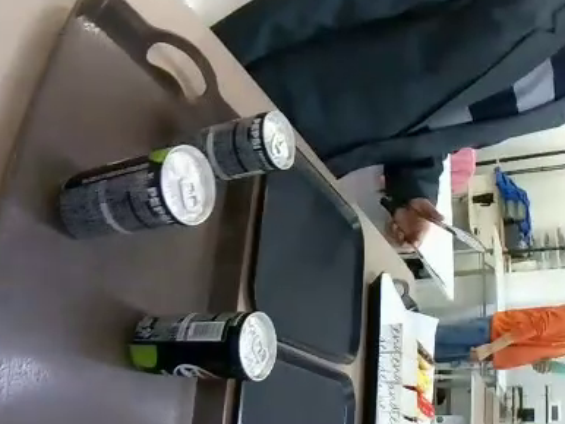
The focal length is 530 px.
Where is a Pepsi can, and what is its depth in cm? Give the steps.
Pixel: (207, 344)
Edges: (203, 316), (203, 373)
Apparent span = 373 - 316 = 57 px
Real span ≈ 4.3 cm
Depth = focal length * real span / apparent span = 530 * 4.3 / 57 = 40.0 cm
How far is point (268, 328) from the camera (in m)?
0.410
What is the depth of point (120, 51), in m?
0.416
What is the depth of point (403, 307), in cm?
103.1
